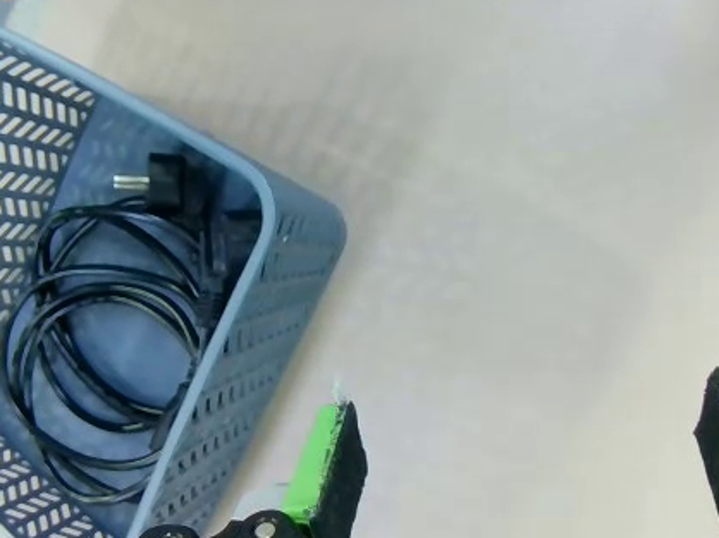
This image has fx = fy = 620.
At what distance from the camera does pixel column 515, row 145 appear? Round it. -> 32 centimetres
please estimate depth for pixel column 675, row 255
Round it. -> 30 centimetres
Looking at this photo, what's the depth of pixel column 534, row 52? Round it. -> 32 centimetres
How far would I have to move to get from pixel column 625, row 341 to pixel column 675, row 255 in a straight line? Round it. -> 5 centimetres
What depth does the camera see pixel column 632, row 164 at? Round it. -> 31 centimetres
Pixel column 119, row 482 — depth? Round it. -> 40 centimetres
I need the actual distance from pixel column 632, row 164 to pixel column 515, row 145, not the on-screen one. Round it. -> 6 centimetres
